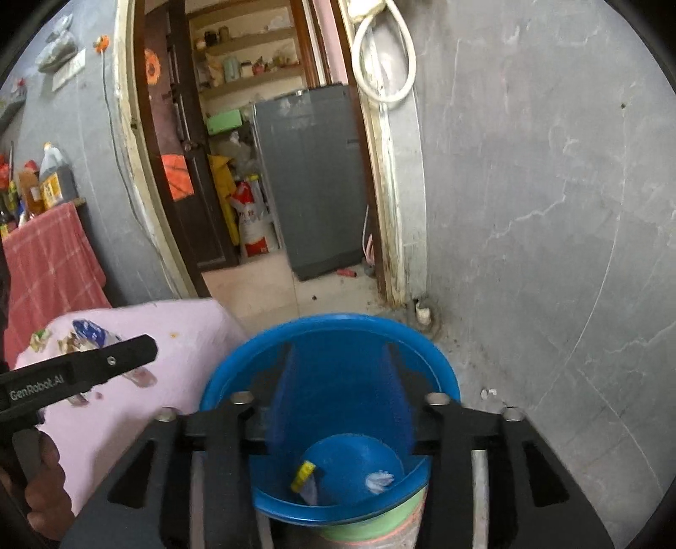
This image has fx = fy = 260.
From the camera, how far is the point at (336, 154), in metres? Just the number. 0.990
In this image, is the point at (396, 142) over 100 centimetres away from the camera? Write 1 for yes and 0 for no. 0
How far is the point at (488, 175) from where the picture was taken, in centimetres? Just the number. 44.6
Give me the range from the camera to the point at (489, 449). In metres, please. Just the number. 0.061
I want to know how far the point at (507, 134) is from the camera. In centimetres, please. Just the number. 34.6
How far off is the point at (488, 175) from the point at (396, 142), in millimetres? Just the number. 311
